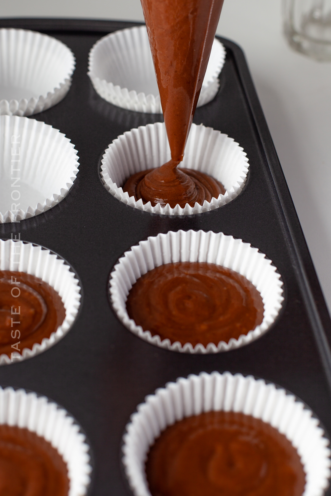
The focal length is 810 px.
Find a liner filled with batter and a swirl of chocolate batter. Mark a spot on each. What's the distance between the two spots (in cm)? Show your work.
Liner filled with batter: pixel (196, 291), depth ≈ 33.3 cm
Swirl of chocolate batter: pixel (195, 303), depth ≈ 32.8 cm
Difference in the image plane ≈ 0.5 cm
Depth difference = 33.3 - 32.8 = 0.5 cm
Straight-line distance = √(difference in the image plane² + depth difference²) = √(0.5² + 0.5²) = 0.7 cm
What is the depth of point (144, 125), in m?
0.404
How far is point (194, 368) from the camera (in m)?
0.300
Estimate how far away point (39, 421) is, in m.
0.290
